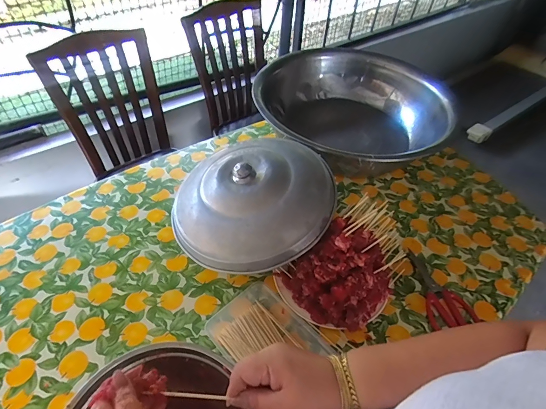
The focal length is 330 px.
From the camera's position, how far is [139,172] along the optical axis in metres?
0.958

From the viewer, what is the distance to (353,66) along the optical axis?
1209mm

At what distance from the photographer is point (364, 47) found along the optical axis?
8.508 ft

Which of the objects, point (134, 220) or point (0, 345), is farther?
point (134, 220)

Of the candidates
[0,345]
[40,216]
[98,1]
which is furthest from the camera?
[98,1]

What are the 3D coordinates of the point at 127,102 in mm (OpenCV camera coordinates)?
(-600, -419, 1334)

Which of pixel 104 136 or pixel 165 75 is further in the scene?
pixel 165 75

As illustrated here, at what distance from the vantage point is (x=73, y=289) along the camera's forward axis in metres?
0.694

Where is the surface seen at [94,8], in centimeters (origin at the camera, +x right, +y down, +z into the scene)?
(-69.1, -75.8, 124.2)

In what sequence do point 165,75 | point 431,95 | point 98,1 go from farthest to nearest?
1. point 165,75
2. point 98,1
3. point 431,95

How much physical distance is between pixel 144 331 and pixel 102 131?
3.152ft

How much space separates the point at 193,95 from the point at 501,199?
4.383 feet

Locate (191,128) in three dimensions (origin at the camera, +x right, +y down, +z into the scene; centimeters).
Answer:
(-42.0, -39.0, 167.5)

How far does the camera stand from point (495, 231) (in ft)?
3.004

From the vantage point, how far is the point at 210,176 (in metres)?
0.714

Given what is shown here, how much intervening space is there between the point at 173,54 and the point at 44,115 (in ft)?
2.079

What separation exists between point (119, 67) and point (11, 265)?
2.796 feet

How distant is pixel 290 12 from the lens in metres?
1.763

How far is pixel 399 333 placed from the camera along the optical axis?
2.285 feet

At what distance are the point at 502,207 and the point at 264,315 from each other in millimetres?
774

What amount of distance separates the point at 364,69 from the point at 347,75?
0.059m

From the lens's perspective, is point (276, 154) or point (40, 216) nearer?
point (276, 154)

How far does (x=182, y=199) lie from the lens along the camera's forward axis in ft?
2.400
